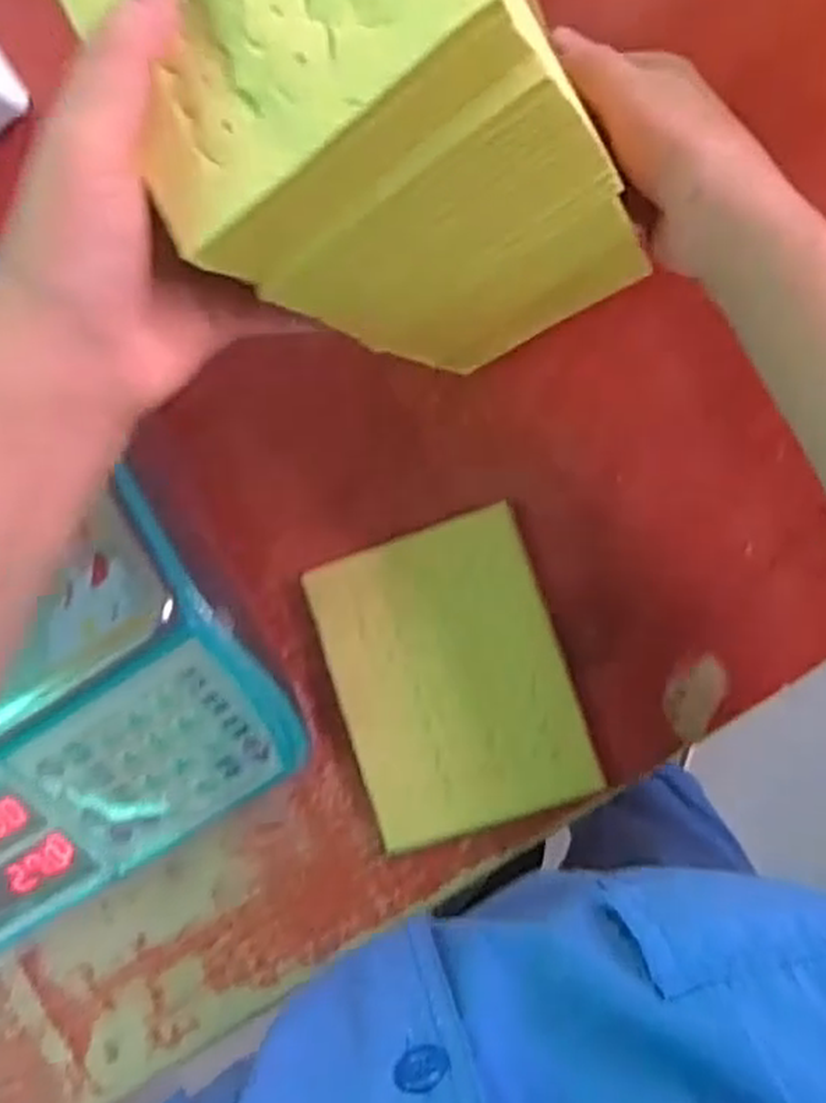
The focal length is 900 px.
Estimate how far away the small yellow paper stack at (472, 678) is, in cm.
49.1
